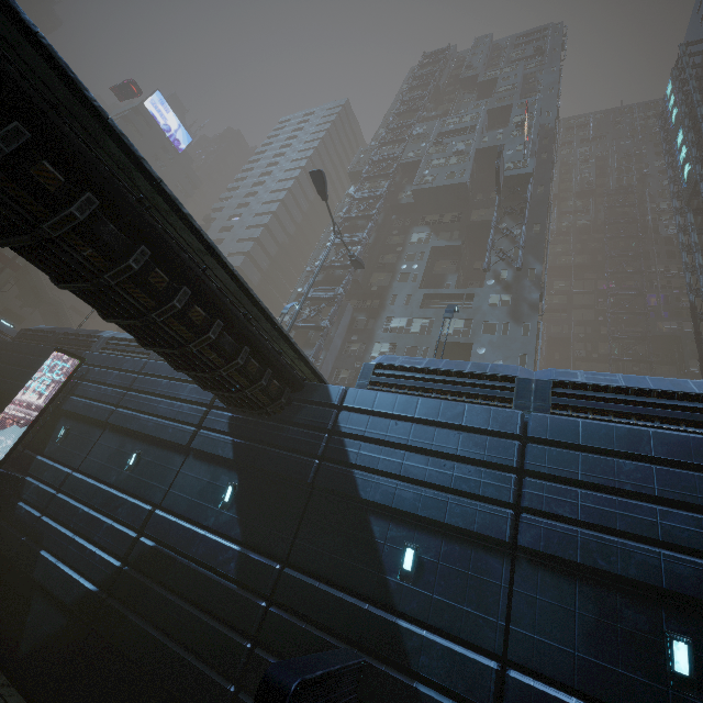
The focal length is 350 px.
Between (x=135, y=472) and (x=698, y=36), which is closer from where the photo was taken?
(x=135, y=472)

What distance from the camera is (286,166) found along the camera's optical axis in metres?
62.4

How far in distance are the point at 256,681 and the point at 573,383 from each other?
1188cm

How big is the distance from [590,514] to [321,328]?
86.0 feet

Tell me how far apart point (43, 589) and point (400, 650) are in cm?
1358

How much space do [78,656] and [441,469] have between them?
12.9 metres

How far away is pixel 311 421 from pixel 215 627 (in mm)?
6432

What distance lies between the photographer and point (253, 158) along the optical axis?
70500 millimetres

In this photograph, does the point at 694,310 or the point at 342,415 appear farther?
the point at 694,310

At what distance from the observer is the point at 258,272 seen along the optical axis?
172 feet

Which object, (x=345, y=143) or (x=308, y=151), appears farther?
(x=345, y=143)

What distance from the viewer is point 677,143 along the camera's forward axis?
41812 mm

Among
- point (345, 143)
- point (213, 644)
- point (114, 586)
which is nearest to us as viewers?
point (213, 644)

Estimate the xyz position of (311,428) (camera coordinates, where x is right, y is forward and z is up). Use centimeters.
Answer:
(-146, 1277, -281)

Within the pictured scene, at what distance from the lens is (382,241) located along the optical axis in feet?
133

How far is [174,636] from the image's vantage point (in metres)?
10.2

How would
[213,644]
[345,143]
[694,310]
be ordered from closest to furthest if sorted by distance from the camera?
1. [213,644]
2. [694,310]
3. [345,143]

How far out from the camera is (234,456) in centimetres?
1306

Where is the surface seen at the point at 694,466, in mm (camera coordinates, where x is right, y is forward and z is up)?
(8034, 8227, -2686)

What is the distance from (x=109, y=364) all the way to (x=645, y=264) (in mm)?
70121

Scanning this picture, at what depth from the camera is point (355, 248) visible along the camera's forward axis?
39.2m

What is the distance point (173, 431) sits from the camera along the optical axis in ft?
49.1

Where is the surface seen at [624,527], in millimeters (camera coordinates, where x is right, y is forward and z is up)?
(6225, 8016, -4020)
